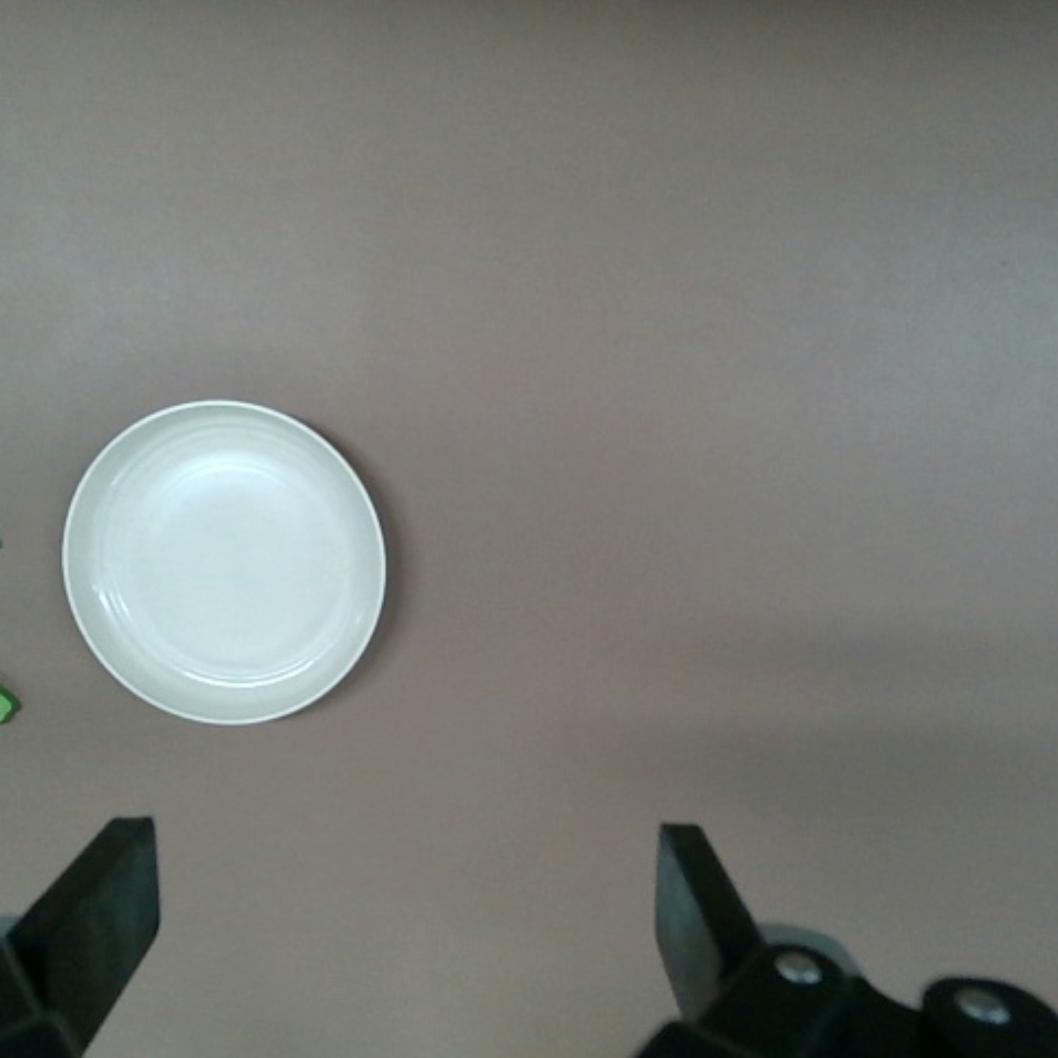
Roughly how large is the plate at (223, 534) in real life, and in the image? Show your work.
Real size ≈ 19.9 cm
Edges: (223, 402), (223, 724)
Apparent size = 724 - 402 = 322 px
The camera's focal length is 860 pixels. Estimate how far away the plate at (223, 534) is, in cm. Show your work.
Distance = focal length · real size / apparent size = 860 · 19.9 / 322 = 53.1 cm
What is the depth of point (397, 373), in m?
0.520
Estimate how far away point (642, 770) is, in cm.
54.2
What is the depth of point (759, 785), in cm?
53.9
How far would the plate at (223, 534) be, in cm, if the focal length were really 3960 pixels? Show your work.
Distance = focal length · real size / apparent size = 3960 · 19.9 / 322 = 244.7 cm
